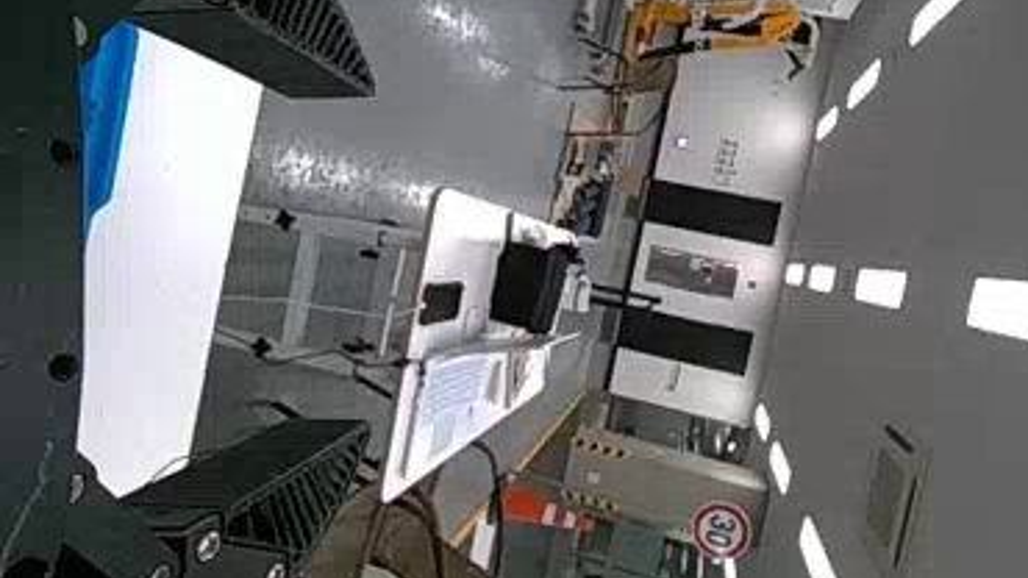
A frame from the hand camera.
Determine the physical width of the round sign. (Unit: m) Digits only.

0.44

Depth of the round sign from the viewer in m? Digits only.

4.57

